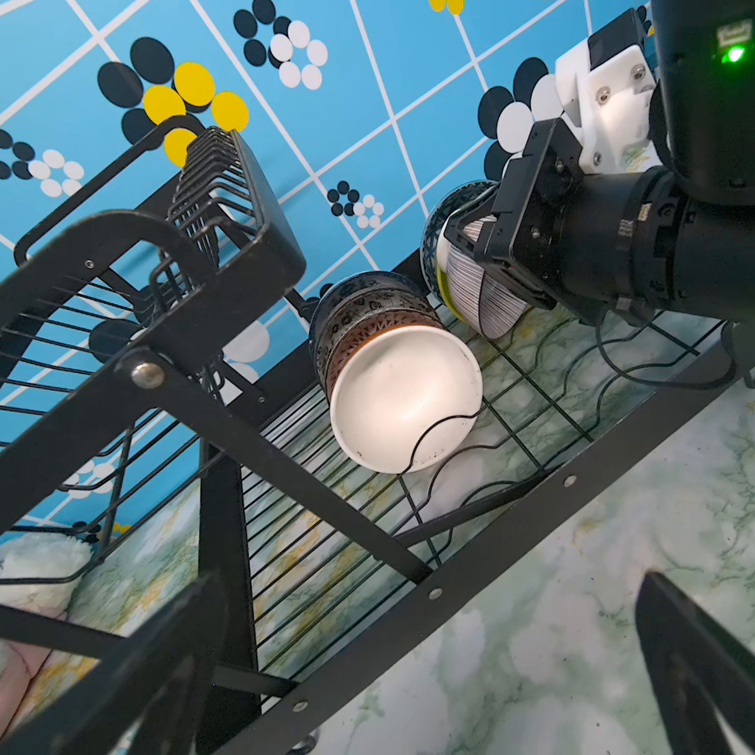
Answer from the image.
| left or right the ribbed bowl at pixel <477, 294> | Right |
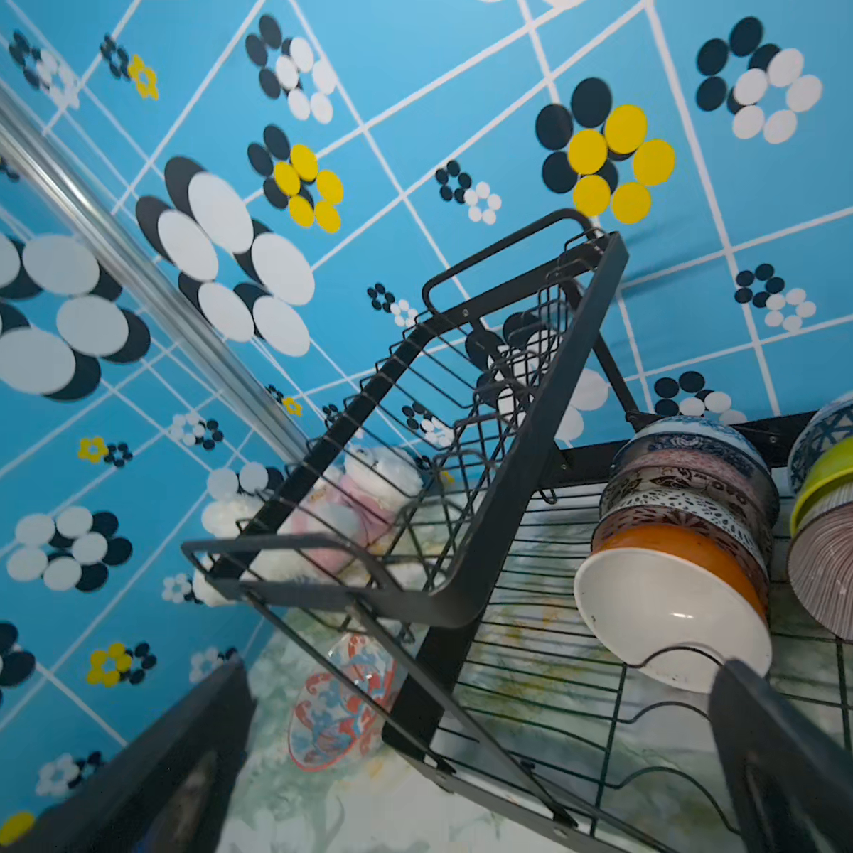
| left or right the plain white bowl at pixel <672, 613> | Right |
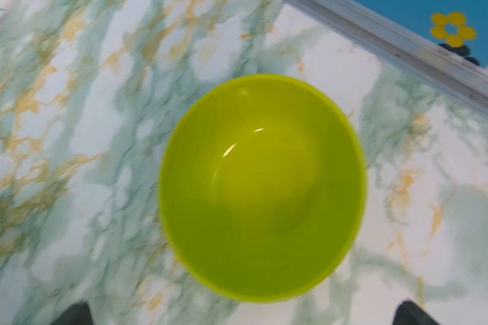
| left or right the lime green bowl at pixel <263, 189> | Right |
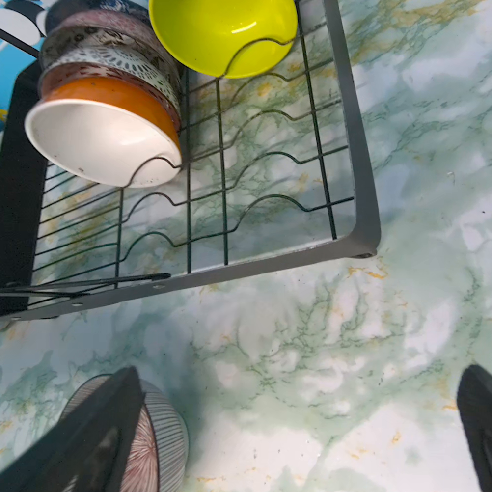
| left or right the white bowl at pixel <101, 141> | Left |
